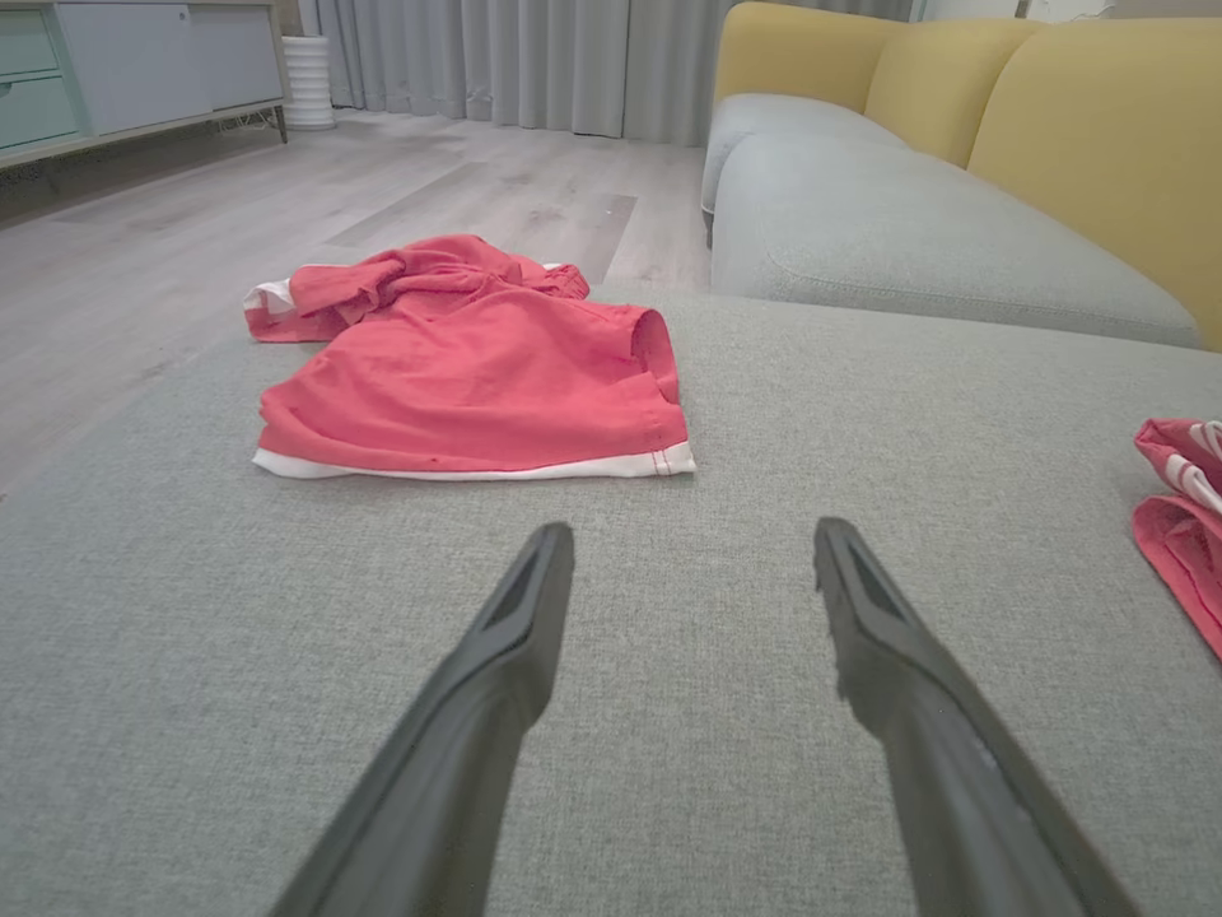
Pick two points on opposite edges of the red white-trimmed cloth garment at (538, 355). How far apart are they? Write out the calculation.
Actual span: about 17.6 cm
Edges: (308, 362), (671, 352)
Span in the image = sqrt((671 - 308)^2 + (362 - 352)^2) = 363 px
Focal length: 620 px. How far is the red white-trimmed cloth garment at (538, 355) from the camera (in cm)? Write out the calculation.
Distance from the camera = focal length * actual span / span in the image = 620 * 17.6 / 363 = 30.1 cm
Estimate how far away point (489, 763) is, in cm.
7.0
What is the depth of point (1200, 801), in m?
0.190
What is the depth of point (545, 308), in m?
0.333
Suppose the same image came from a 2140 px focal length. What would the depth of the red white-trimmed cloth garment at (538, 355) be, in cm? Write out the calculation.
Distance from the camera = focal length * actual span / span in the image = 2140 * 17.6 / 363 = 103.8 cm
